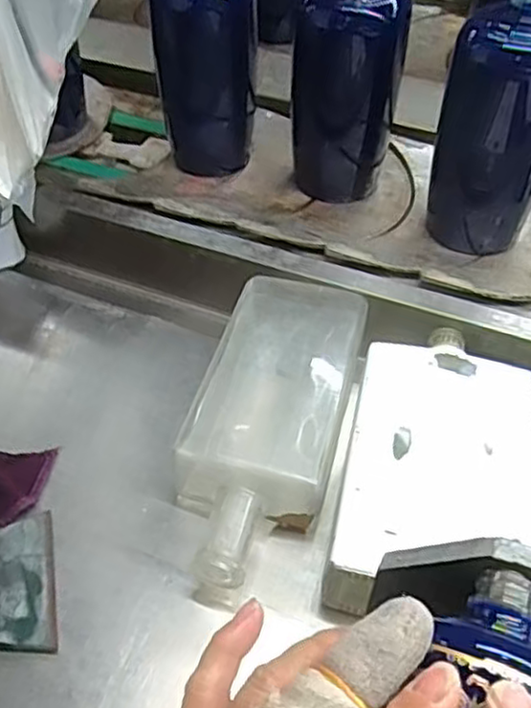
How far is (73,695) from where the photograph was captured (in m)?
0.352

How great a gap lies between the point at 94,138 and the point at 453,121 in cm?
34.6

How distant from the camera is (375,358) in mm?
465

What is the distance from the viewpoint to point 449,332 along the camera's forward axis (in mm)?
507

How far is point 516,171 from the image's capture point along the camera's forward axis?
1.720 ft

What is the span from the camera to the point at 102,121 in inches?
27.41

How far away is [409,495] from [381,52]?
1.083 feet

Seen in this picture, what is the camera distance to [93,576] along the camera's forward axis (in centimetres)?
39.8

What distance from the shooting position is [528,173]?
20.72 inches

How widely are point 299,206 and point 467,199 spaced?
0.141 m

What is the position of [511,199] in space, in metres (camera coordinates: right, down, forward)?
(0.185, -0.116, 0.544)

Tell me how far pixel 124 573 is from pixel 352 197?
371 millimetres

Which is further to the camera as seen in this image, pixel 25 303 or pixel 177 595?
pixel 25 303

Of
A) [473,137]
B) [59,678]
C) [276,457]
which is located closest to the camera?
[59,678]

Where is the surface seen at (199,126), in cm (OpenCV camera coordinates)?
(-5.7, -19.5, 60.7)

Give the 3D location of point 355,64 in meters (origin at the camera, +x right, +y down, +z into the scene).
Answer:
(0.066, -0.215, 0.532)

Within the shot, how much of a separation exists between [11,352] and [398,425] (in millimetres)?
294

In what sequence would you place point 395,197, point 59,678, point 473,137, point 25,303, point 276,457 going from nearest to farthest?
point 59,678 → point 276,457 → point 473,137 → point 25,303 → point 395,197

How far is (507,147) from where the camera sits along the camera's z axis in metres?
0.507

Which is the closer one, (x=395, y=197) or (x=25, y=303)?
(x=25, y=303)

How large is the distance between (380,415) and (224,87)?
32.3cm

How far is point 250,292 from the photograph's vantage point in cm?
51.0

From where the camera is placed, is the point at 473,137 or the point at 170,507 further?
the point at 473,137
